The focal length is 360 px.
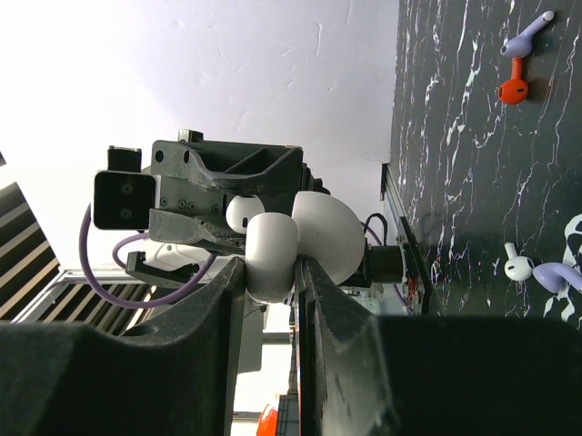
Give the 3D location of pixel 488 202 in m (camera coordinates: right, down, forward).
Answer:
(0.158, -0.016, 0.285)

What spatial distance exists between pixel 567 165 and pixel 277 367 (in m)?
2.93

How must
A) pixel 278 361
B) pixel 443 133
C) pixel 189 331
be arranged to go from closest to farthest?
pixel 189 331
pixel 443 133
pixel 278 361

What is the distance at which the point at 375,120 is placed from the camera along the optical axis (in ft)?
2.46

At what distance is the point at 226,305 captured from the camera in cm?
9.3

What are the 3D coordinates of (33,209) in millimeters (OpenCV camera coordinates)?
(-703, -33, 962)

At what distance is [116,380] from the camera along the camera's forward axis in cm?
3.9

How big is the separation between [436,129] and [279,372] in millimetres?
2721

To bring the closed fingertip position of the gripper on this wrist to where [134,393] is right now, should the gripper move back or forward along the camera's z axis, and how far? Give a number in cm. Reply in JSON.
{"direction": "back", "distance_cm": 10.6}

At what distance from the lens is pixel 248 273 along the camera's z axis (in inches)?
5.24

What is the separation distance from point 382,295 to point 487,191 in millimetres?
622

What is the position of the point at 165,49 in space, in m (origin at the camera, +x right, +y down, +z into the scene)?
(-0.253, -0.346, 0.714)

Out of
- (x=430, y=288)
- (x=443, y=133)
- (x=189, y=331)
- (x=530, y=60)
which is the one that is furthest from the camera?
(x=430, y=288)

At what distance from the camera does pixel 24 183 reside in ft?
3.02

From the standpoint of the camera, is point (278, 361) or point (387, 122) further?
point (278, 361)

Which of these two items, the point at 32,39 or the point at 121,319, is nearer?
the point at 32,39

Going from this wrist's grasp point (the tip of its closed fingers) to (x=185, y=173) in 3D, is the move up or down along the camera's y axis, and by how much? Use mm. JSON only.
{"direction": "up", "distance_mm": 48}

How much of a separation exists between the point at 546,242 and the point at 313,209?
0.507ft

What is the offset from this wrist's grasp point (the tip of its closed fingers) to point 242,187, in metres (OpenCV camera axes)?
(-0.021, -0.037, 0.063)

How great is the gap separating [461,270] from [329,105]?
49.6cm

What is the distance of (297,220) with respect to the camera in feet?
0.48

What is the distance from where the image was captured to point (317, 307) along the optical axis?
89mm

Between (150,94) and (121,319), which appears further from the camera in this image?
(121,319)

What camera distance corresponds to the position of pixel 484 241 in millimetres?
294

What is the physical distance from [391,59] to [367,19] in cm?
8.5

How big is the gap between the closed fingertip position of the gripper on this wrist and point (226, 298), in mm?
55

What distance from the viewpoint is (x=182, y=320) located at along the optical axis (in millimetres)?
78
